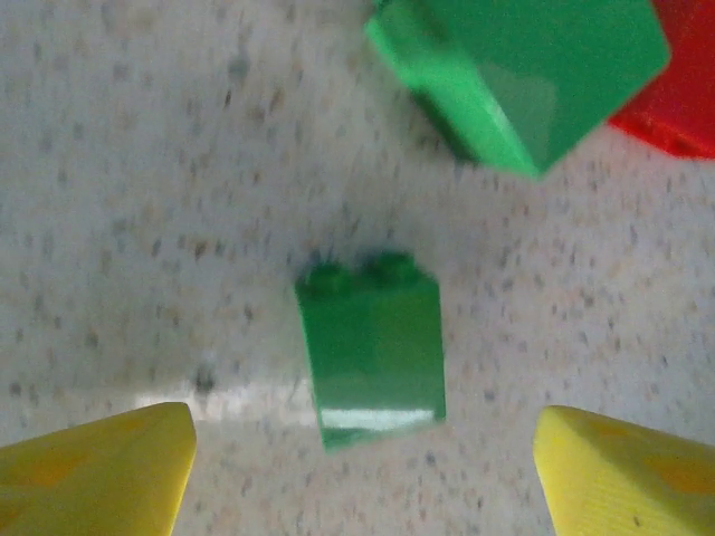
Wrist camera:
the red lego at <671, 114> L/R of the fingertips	right
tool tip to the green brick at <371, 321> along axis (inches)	0.5
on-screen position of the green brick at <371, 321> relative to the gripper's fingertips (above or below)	above
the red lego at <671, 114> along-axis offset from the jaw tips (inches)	1.4
